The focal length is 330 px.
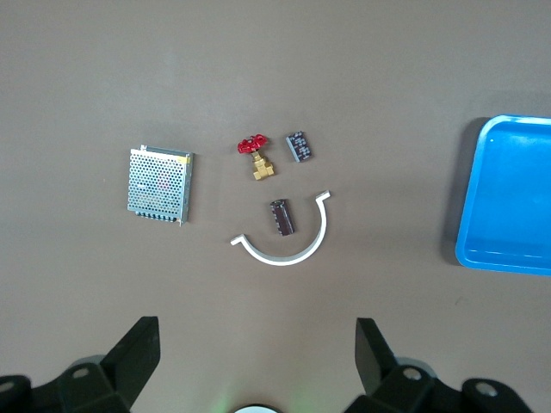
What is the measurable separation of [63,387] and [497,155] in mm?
664

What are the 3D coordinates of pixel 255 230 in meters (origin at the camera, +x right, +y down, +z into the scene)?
(-0.043, 0.037, 0.626)

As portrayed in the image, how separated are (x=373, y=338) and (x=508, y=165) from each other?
587 mm

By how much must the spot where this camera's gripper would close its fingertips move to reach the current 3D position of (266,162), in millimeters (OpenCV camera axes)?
(-10, -146, 419)

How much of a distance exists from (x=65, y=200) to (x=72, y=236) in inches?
2.78

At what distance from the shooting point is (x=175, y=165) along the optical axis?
1.875 ft

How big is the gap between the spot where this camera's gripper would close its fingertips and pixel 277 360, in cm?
57.1

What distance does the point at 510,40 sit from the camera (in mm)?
536

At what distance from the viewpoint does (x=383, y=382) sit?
107 mm

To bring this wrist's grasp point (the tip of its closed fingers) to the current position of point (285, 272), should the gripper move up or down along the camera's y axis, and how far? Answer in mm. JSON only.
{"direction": "down", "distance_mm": 57}

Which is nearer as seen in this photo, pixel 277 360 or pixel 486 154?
pixel 486 154

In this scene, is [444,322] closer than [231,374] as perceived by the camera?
Yes

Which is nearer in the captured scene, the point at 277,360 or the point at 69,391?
the point at 69,391

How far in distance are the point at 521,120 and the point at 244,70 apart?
1.500 ft

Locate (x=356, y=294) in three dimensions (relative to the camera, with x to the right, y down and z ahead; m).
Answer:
(0.151, 0.163, 0.641)

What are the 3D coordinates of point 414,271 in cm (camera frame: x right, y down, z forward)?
(25.6, 11.5, 62.5)

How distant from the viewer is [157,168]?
575 mm

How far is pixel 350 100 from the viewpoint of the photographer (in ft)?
1.864

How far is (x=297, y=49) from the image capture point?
1.826 feet

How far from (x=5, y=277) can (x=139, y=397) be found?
37.5cm

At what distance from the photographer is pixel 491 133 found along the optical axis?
56.4 cm

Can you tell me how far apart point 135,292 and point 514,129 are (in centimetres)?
75.3

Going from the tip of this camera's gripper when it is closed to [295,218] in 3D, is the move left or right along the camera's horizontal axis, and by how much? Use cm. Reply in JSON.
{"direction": "right", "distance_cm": 4.2}

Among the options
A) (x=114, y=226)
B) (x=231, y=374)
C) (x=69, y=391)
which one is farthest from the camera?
(x=231, y=374)

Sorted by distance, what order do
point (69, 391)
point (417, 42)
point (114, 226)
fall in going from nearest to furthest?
point (69, 391), point (417, 42), point (114, 226)

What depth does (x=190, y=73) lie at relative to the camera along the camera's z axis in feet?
1.883

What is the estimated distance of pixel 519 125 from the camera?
54.0 centimetres
